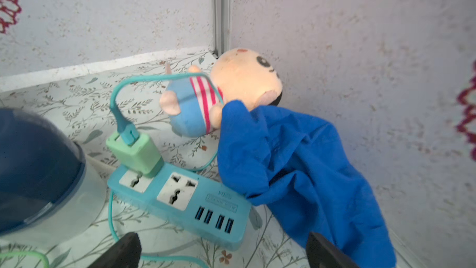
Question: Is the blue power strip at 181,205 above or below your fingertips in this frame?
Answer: above

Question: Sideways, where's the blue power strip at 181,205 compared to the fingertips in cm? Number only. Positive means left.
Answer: 4.4

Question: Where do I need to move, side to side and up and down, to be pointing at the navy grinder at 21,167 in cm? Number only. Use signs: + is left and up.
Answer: 14.5, 1.9

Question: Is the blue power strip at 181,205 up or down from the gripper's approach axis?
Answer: down

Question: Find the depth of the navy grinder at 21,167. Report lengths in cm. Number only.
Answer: 12.4

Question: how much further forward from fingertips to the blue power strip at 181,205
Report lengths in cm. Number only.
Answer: 7.2

